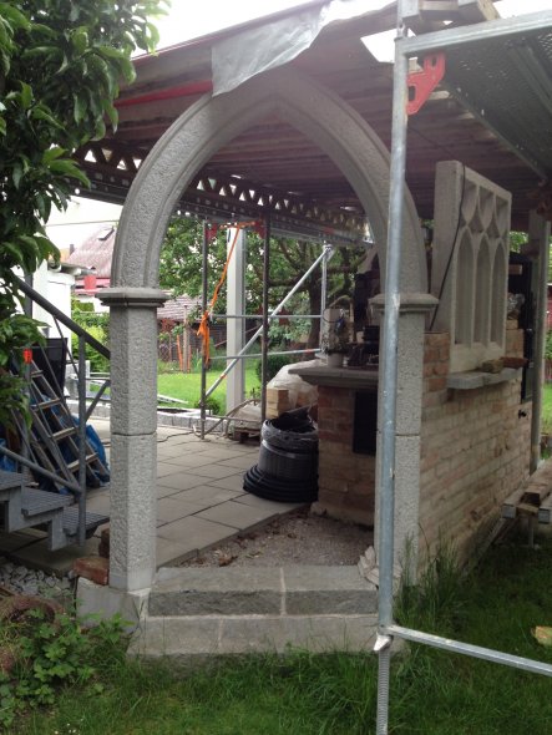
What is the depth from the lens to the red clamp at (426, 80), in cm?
240.8
